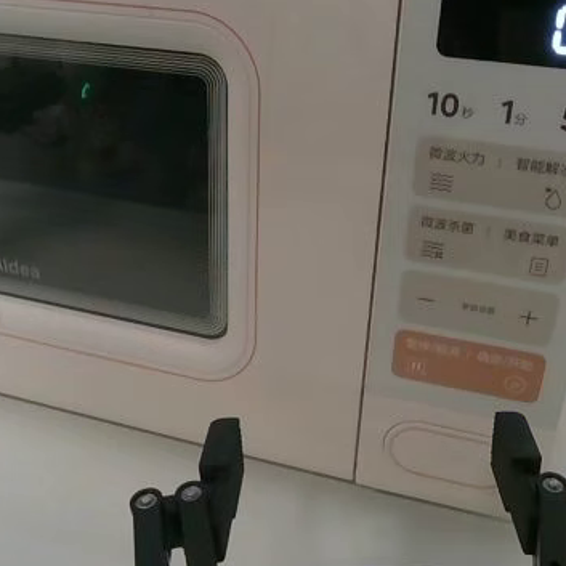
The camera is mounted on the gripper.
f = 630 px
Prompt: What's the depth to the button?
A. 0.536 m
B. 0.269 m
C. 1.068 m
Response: B. 0.269 m

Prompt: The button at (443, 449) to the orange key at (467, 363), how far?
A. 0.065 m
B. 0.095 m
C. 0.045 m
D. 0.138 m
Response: C. 0.045 m

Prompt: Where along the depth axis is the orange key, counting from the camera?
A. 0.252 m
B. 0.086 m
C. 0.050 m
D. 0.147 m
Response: A. 0.252 m

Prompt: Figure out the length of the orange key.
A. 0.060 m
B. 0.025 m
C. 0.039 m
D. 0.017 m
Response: A. 0.060 m

